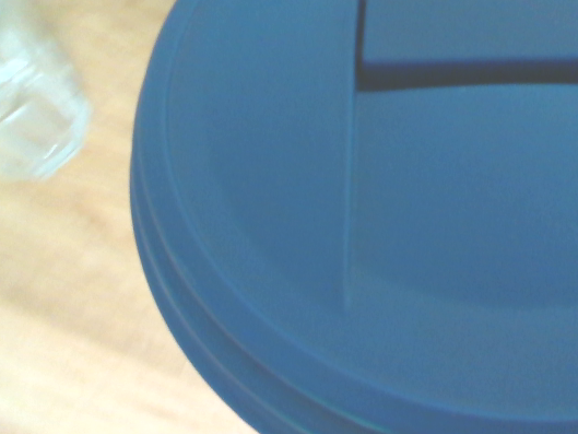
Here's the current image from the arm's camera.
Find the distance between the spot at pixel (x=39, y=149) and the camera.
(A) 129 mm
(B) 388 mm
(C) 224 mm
(B)
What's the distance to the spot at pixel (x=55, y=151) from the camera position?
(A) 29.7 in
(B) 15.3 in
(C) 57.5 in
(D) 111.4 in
(B)
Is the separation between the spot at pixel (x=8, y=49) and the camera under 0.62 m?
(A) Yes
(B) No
(A)
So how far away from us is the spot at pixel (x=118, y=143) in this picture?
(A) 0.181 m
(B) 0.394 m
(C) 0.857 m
(B)
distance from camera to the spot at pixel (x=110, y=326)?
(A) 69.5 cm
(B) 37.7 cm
(B)
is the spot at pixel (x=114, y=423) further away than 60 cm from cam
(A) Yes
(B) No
(B)
